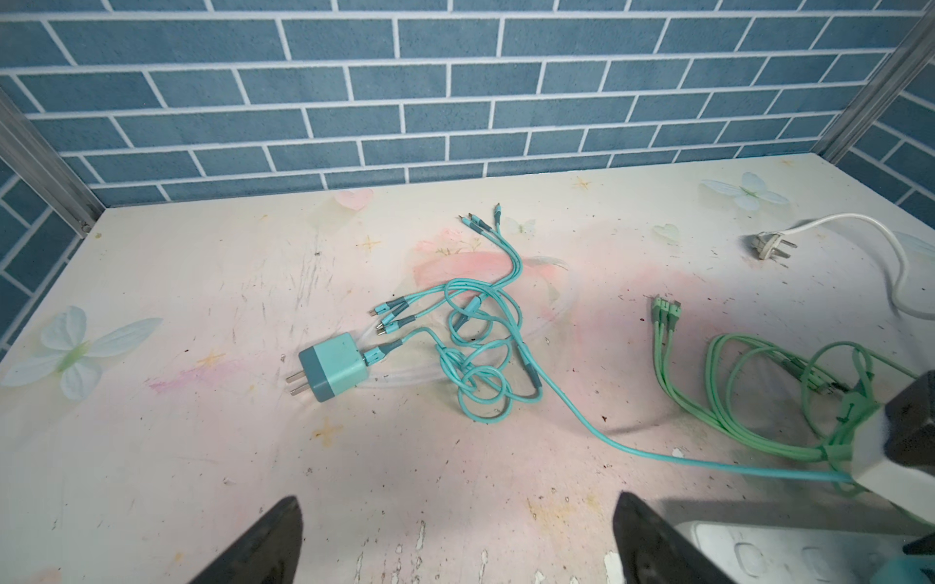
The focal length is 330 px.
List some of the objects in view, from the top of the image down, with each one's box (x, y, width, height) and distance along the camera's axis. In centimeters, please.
teal charging cable: [365, 204, 488, 279]; 35.6 cm
white power plug: [753, 232, 44, 28]; 39.8 cm
teal charger adapter: [286, 332, 116, 70]; 27.2 cm

